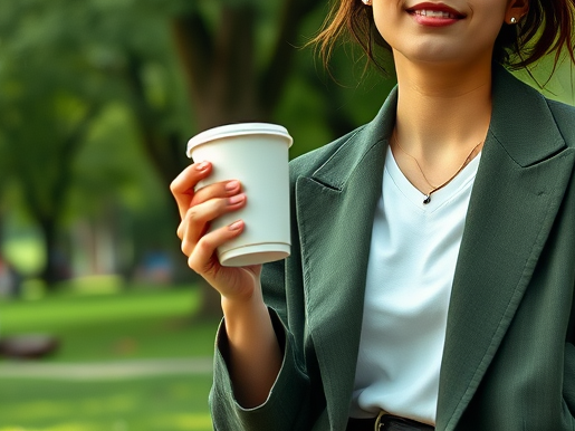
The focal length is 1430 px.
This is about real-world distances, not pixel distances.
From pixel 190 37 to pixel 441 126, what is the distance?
1807 cm

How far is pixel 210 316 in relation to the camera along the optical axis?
75.8 ft

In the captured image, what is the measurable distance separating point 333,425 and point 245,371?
0.20 meters

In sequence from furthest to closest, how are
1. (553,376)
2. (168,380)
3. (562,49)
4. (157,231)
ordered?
(157,231) → (168,380) → (562,49) → (553,376)

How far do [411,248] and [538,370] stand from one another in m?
0.39

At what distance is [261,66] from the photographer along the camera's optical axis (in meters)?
24.8

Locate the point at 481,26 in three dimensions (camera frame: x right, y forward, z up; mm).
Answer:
(355, 2590, 346)

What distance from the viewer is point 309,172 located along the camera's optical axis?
9.20 feet

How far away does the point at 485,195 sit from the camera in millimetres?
2451

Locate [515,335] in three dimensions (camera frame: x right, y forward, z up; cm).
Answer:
(38, 234, -20)

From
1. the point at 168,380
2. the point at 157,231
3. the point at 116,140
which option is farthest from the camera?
the point at 157,231

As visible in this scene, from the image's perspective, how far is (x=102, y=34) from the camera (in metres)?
19.0

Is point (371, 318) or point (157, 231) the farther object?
point (157, 231)

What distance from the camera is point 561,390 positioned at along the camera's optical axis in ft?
7.46

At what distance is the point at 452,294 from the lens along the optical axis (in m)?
2.38

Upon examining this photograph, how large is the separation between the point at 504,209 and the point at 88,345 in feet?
66.4

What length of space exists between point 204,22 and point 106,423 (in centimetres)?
1090

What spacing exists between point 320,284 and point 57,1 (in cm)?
1789

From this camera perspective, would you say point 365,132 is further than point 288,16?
No

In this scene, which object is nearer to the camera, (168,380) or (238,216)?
(238,216)

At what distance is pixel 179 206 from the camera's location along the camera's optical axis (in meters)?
2.36

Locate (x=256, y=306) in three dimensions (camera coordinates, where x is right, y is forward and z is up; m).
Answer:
(-0.05, 2.51, -0.16)

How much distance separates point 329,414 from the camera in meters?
2.48
